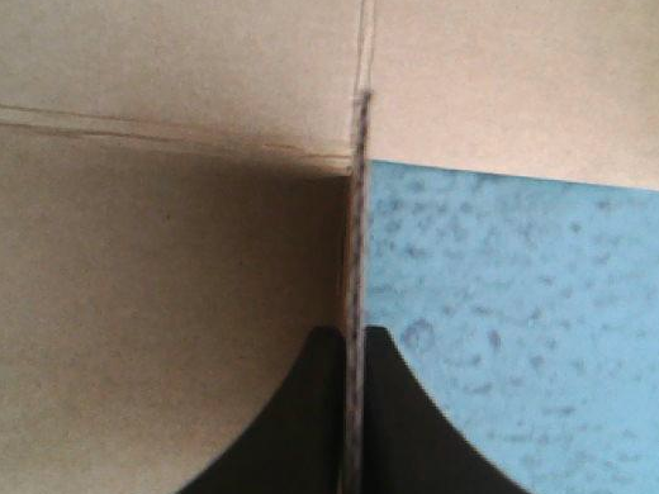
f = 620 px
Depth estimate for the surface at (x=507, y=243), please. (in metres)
about 0.178 metres

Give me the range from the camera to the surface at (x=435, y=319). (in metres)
about 0.175 metres

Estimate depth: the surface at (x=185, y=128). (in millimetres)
about 146 millimetres

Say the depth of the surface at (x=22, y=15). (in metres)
about 0.134 metres

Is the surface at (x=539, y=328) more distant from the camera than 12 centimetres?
yes

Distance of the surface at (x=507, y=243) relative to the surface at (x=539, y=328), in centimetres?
about 2.8 centimetres

